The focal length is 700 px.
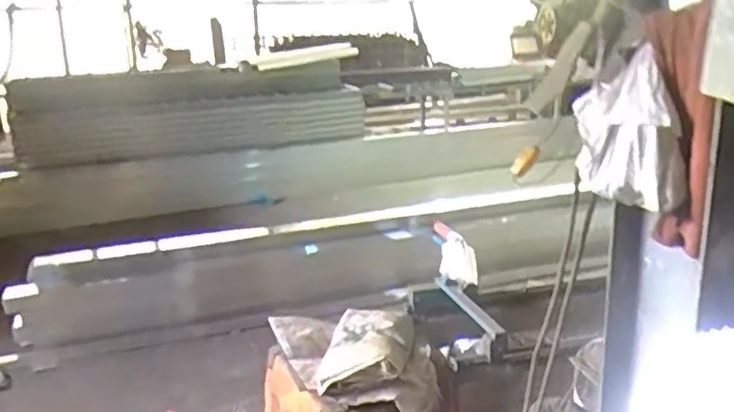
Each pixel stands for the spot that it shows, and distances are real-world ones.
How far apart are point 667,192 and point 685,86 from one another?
17.7cm

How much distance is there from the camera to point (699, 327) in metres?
1.159

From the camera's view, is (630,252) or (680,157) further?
(630,252)

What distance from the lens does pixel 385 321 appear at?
2420mm

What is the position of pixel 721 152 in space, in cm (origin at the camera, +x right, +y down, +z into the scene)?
(55.6, -8.4, 108.9)

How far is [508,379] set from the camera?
2.173m

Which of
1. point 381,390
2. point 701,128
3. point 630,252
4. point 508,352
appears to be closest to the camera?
point 701,128

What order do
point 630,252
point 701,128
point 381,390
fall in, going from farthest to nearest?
point 381,390 > point 630,252 > point 701,128

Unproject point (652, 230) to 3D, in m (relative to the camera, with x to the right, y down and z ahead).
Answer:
(0.528, 0.045, 1.286)

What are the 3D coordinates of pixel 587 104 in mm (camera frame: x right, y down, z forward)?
(404, -186, 1272)

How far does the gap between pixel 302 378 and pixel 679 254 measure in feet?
4.260

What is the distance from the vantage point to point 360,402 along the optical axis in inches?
76.60

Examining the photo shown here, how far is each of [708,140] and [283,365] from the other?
1527mm

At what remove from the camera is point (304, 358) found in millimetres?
2246

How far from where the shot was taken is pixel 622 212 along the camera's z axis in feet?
4.480

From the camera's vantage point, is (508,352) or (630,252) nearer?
(630,252)

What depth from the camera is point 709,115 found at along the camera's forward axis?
1.099 metres

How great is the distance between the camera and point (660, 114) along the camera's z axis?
1165 millimetres

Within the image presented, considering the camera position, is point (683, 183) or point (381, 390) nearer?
point (683, 183)

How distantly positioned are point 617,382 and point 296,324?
1.232 metres

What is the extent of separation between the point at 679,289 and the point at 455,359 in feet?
3.711

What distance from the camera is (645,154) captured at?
1177 millimetres

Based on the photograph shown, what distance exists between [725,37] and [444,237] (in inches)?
64.28
